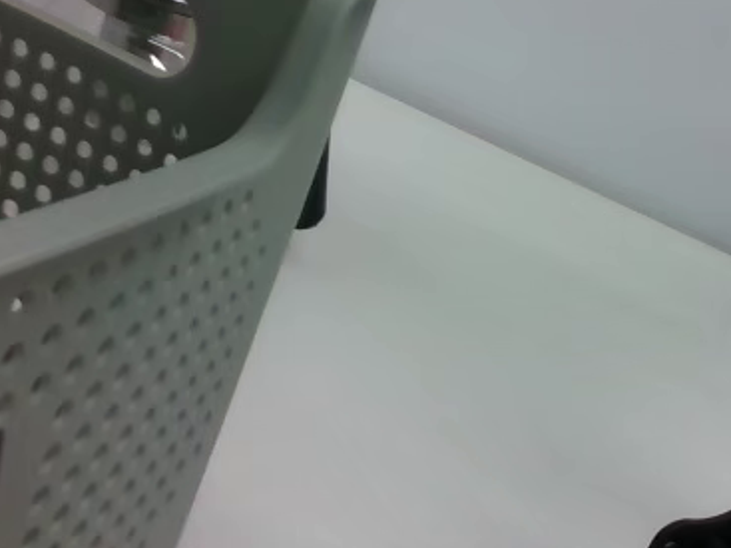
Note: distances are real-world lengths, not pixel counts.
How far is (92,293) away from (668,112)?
0.69 metres

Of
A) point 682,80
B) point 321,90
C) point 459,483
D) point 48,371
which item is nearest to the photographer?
point 48,371

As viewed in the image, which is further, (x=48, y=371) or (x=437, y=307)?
(x=437, y=307)

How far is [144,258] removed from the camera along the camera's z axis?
238 mm

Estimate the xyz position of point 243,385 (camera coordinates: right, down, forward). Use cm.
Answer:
(-4.7, 4.3, 47.4)

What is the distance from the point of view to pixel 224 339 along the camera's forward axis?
1.005 ft

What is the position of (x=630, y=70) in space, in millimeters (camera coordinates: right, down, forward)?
(188, -145, 853)

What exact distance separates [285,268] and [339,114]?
275 mm

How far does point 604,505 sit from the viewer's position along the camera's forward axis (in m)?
0.48

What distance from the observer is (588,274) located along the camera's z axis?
0.71 m

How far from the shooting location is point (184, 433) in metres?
0.31

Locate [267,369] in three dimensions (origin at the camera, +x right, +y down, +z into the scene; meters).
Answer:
(-0.039, 0.038, 0.490)

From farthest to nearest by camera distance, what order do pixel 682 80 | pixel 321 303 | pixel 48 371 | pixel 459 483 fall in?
pixel 682 80
pixel 321 303
pixel 459 483
pixel 48 371

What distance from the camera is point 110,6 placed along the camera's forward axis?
52.8cm

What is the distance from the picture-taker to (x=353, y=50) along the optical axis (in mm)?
299

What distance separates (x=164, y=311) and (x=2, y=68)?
0.16 metres

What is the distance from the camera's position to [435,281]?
0.62 metres

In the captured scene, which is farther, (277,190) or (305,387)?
(305,387)

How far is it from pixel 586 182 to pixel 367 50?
197 millimetres

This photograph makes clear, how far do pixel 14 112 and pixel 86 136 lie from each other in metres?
0.03

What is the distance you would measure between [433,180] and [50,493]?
544 mm

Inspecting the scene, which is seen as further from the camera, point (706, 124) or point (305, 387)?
point (706, 124)

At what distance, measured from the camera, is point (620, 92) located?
86.0cm
